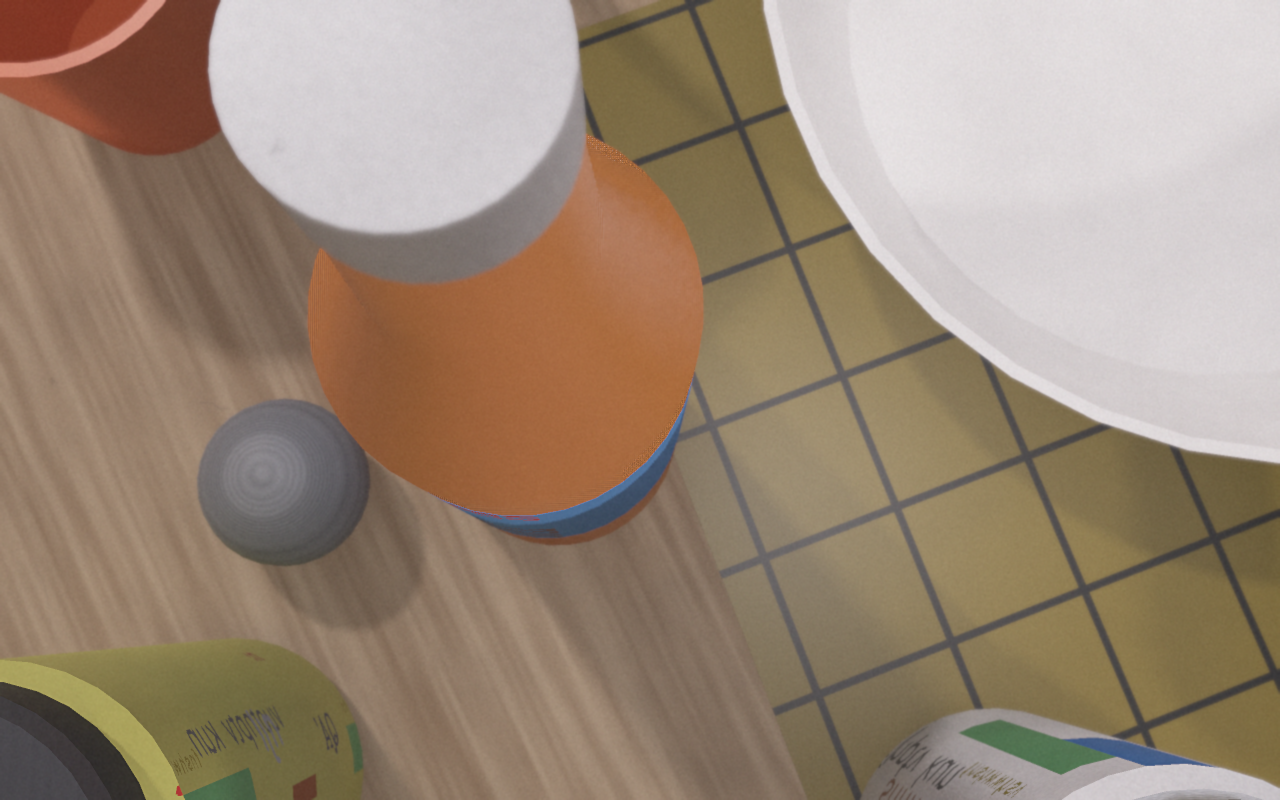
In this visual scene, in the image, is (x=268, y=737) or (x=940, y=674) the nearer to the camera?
(x=268, y=737)

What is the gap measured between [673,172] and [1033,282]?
0.318 feet

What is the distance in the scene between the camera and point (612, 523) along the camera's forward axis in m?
0.301

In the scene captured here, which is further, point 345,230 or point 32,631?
point 32,631

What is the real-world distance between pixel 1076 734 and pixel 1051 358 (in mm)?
94

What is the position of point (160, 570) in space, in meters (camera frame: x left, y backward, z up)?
(0.120, -0.330, -0.043)

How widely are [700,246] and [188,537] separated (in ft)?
0.492

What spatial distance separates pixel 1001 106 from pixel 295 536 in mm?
209

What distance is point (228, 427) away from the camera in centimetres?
30.3

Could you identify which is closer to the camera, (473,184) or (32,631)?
(473,184)

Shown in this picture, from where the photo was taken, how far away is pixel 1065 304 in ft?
1.104

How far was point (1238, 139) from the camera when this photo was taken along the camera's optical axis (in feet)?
1.127

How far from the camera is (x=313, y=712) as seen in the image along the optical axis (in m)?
0.288

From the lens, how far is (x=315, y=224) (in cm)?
10.8

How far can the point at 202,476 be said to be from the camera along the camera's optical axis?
30.2cm

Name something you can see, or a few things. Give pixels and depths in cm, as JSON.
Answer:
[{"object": "bottle", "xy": [471, 251], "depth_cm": 11.4}]

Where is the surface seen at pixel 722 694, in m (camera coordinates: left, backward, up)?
(-0.020, -0.326, -0.073)

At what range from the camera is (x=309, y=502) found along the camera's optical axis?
0.975 ft
